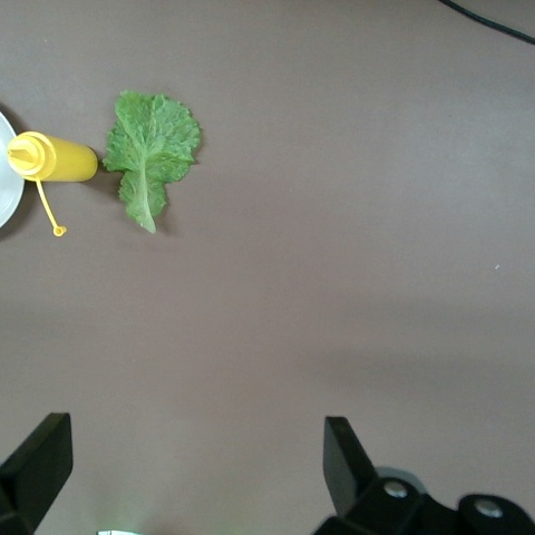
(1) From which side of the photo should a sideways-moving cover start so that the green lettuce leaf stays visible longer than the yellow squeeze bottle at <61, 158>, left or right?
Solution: Left
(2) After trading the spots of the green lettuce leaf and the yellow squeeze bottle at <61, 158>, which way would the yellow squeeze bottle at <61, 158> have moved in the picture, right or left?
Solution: Right
